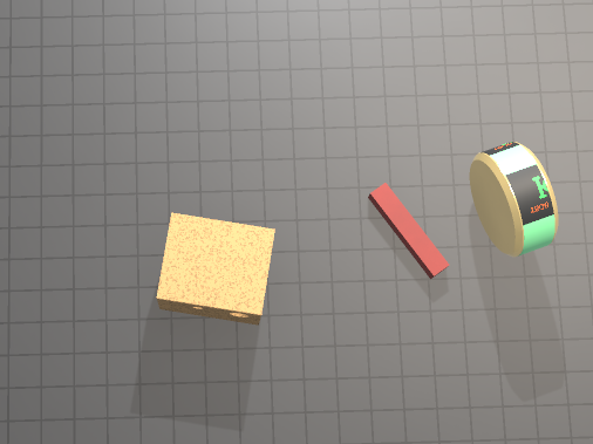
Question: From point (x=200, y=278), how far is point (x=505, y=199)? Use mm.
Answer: 234 mm

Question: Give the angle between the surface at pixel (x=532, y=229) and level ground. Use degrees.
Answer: 46 deg

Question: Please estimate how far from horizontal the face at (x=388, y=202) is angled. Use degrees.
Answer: 0 deg

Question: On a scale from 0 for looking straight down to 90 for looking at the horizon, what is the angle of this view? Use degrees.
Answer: 15 deg

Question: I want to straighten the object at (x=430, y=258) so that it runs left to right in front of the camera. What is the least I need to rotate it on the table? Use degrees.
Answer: 53 deg

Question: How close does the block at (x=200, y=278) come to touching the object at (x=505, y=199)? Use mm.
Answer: 165 mm

